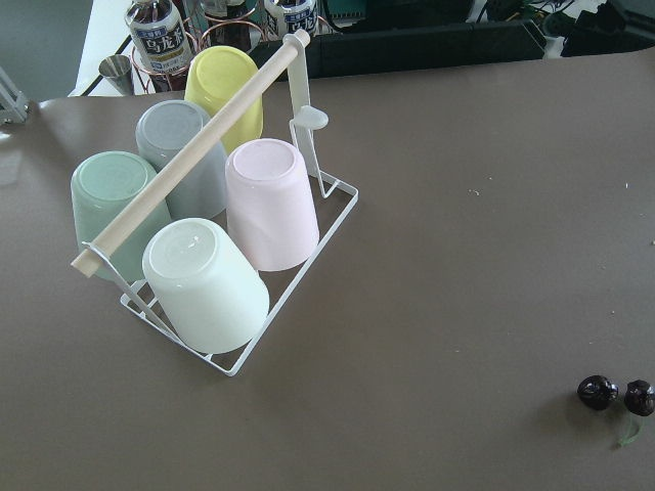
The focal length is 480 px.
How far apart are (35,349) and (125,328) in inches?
3.25

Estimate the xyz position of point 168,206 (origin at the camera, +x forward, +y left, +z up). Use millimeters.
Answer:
(397, 133, 35)

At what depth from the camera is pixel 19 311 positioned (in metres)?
0.457

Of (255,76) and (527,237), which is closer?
(255,76)

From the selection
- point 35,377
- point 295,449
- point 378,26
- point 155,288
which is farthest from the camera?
point 378,26

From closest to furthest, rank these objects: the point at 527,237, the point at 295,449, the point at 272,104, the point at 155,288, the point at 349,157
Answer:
the point at 155,288 < the point at 295,449 < the point at 527,237 < the point at 349,157 < the point at 272,104

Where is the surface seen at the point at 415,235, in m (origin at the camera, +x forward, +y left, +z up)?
(0.491, -0.090, 0.013)

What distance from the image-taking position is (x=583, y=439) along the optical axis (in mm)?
397

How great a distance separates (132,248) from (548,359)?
0.365 metres

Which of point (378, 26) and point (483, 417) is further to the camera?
point (378, 26)

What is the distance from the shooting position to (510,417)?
406 millimetres

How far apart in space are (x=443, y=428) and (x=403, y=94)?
387 mm

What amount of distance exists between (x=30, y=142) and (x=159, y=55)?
18.2 cm

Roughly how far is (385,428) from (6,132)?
0.543 meters

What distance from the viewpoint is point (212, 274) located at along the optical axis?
29.6 centimetres

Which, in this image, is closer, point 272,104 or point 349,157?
point 349,157

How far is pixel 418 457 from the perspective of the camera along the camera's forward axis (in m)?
0.392

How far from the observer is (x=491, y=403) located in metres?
0.412

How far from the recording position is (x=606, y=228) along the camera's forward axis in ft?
1.616

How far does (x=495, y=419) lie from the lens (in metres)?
0.405

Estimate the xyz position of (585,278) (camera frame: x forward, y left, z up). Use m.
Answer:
(0.466, -0.252, -0.030)

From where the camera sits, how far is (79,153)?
0.548 metres

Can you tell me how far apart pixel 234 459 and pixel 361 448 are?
10.5cm
